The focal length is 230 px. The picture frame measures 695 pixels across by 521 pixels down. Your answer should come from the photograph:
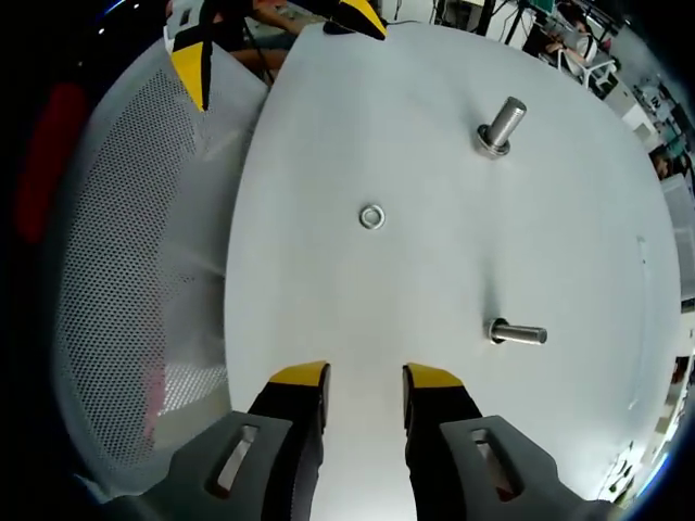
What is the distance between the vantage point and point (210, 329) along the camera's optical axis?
205mm

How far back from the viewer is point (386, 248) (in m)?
0.162

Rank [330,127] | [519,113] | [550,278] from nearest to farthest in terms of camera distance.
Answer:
[519,113] < [550,278] < [330,127]

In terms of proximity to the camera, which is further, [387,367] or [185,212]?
[185,212]

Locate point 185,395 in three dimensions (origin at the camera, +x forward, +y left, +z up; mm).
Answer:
(149, 165, -126)

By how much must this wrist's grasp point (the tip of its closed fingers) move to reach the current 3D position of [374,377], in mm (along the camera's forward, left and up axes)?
(20, -8, -15)

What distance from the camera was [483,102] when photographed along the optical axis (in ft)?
0.618

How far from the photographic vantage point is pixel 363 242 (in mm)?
163

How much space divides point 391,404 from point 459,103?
29.3cm

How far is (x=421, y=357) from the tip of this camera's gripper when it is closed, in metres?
0.046

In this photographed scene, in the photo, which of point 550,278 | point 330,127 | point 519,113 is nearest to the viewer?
point 519,113

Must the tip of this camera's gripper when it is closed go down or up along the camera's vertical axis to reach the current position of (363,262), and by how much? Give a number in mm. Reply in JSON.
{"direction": "up", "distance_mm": 64}

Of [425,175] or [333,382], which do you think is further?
[425,175]

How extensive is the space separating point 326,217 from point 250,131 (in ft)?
0.487

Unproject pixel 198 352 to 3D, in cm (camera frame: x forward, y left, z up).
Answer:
(18.4, 16.3, -9.0)

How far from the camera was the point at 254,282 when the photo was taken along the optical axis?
16.3cm

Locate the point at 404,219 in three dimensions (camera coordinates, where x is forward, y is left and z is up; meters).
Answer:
(0.165, -0.035, 0.034)

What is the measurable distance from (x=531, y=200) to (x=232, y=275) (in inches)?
10.67

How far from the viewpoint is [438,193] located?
16.8cm

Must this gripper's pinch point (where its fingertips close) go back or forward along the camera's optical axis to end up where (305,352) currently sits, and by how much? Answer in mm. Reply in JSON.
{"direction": "forward", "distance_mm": 26}

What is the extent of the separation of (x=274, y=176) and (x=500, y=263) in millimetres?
199

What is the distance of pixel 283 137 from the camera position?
0.615 ft

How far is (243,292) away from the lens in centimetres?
16.2

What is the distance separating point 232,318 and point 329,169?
0.143m

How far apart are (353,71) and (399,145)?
13.9 cm

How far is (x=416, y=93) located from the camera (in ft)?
0.629

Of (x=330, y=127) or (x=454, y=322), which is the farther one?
(x=330, y=127)
